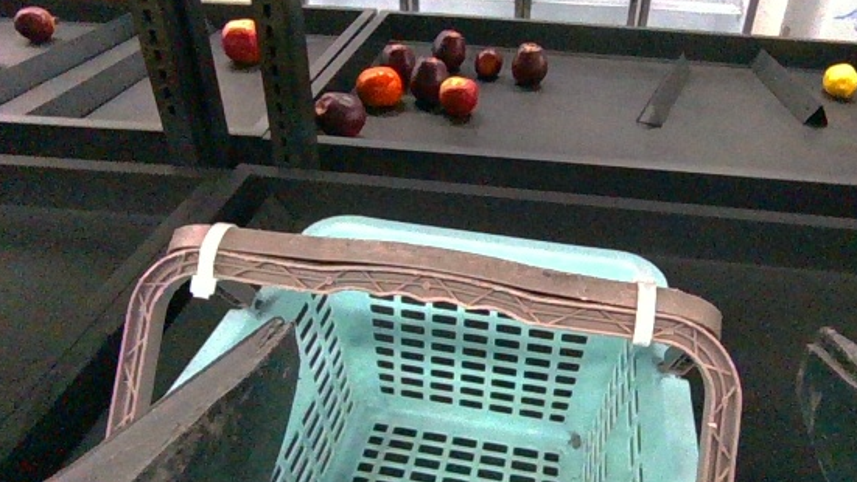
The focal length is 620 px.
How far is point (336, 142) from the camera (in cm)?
93.6
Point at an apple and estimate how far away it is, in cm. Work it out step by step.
Location: (458, 94)
Edges: (458, 76), (458, 117)
Span in pixels = 117 - 76 = 41 px
Real span ~ 7.8 cm
Distance from the camera = focal length * real span / span in pixels = 620 * 7.8 / 41 = 118.0 cm
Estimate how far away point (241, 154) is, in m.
0.948
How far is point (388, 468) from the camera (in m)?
0.534
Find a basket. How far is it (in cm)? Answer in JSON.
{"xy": [468, 437], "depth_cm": 56.3}
